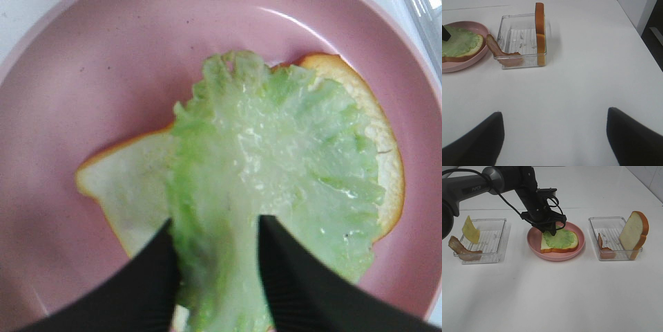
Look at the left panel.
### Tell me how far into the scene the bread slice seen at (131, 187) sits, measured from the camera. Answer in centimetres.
~13.2 cm

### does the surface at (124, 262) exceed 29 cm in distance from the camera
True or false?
False

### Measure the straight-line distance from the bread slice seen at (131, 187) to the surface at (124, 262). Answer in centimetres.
~4.4 cm

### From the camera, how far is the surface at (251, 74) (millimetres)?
~139 mm

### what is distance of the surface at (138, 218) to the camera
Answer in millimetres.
~132 mm

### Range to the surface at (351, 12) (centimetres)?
~15.0 cm

